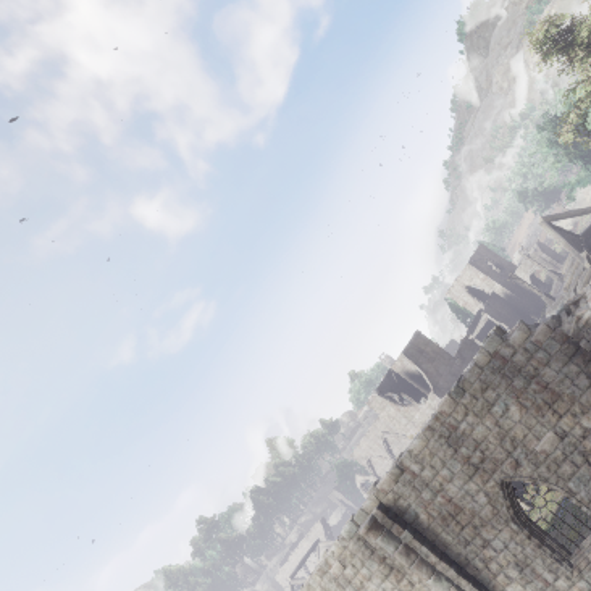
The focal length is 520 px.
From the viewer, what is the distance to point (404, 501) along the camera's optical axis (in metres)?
17.4

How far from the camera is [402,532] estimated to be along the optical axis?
17.3m

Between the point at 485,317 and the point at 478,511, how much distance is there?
152 ft

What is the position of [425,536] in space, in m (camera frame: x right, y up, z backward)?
(4.44, -7.72, -17.47)

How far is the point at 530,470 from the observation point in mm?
15151

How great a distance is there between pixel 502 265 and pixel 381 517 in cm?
5296

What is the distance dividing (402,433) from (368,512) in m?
37.2

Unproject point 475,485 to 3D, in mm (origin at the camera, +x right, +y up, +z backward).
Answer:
(5740, -5779, -16155)

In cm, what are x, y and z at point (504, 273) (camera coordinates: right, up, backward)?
(2694, 288, -6225)

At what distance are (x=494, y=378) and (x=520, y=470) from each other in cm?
292

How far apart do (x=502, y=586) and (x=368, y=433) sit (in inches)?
1565

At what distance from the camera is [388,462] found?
186 feet

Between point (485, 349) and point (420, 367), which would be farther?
point (420, 367)

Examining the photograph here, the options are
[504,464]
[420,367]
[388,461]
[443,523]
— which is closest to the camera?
[504,464]

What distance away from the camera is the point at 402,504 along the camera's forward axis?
57.4 ft

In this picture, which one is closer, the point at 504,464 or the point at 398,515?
the point at 504,464

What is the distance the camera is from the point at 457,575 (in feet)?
55.5

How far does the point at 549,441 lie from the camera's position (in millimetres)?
14597

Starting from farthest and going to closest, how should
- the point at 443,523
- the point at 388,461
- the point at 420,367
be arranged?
the point at 388,461 > the point at 420,367 > the point at 443,523

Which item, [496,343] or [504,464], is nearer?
[496,343]

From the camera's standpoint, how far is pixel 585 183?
3911 cm

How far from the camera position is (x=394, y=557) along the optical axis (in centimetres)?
1776

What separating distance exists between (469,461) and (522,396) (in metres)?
2.78
